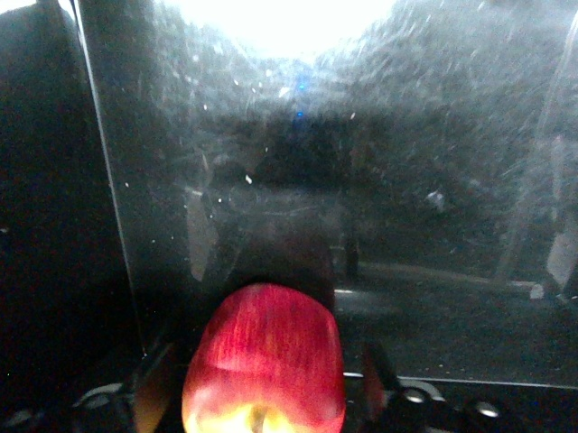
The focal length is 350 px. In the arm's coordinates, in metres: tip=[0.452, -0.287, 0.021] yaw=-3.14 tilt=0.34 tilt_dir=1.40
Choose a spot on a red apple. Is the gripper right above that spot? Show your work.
Red apple: at (264, 357)
Where the gripper would land: (269, 352)
Gap right in the picture ≈ 0.001 m
Gap up in the picture ≈ 0.019 m
Picture right, in the arm's axes = (cos(yaw), sin(yaw)) = (cos(-3.14), sin(-3.14)) = (-1.000, -0.002)
Picture up, in the arm's axes = (-sin(yaw), cos(yaw)) = (0.002, -1.000)
Move = gap right * picture right + gap up * picture up = 0.001 * (-1.000, -0.002) + 0.019 * (0.002, -1.000) = (-0.001, -0.019) m
Goal = tip + move = (0.452, -0.287) + (-0.001, -0.019) = (0.451, -0.306) m
Distance to move = sqrt((-0.001)^2 + (-0.019)^2) = 0.019 m
Lined up (within 0.02 m)? 0.019 < 0.02, so yes
